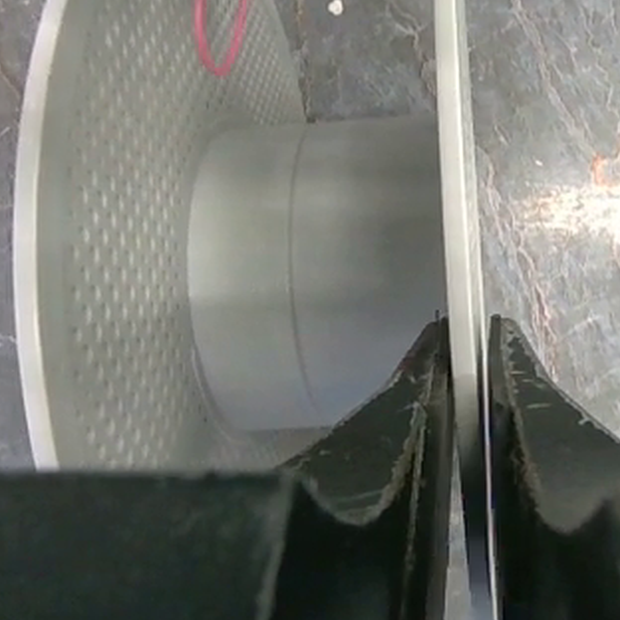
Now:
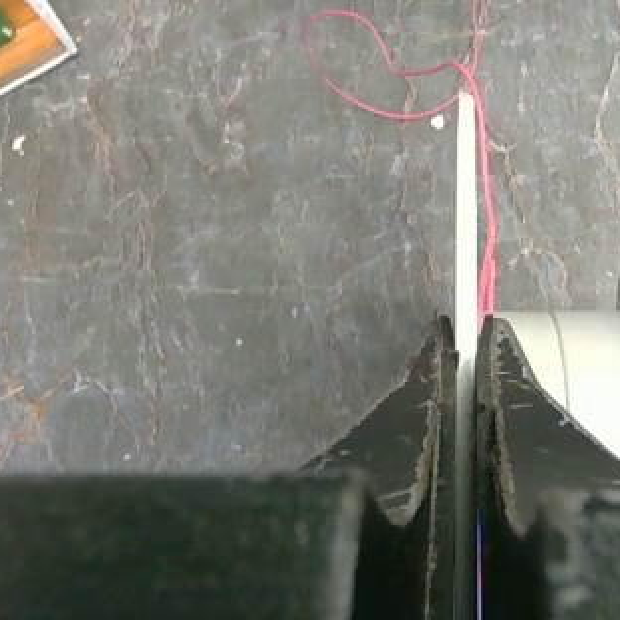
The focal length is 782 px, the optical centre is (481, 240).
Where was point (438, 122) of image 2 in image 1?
[336, 7]
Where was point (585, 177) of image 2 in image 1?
[504, 55]
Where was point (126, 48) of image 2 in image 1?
out of view
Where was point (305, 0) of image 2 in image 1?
out of view
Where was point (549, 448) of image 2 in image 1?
on the gripper
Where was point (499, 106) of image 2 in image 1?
out of view
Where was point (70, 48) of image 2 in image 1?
out of view
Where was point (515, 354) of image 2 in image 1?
on the gripper
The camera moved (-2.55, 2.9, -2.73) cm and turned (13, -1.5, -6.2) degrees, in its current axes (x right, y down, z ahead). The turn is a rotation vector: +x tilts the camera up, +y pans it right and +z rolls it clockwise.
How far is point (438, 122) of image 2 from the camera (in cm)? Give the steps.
Same point in image 1: (336, 7)
Lens distortion: small
With the camera's turn undone = (336, 7) rotated by (-13, 1.5, 6.2) degrees = (378, 179)
Shift in x = 378 − 438 = -60 px
Pixels from centre = 378 − 481 = -103 px
Depth = (focal length × move right − pixels from centre × move ahead) / shift = (782 × (-2.55) − (-103) × (-2.73)) / (-60) = (-1994.1 − 281.19) / (-60) = -2275.29 / (-60) = 37.9 cm
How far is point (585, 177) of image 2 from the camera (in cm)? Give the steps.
Same point in image 1: (504, 55)
Lens distortion: small
With the camera's turn undone = (504, 55) rotated by (-13, 1.5, 6.2) degrees = (534, 240)
Shift in y = 240 − 177 = 63 px
Pixels from centre = 240 − 240 = 0 px
Depth = (focal length × move down − pixels from centre × move ahead) / shift = (782 × 2.9 − 0 × (-2.73)) / 63 = (2267.8 − 0) / 63 = 2267.8 / 63 = 36.0 cm
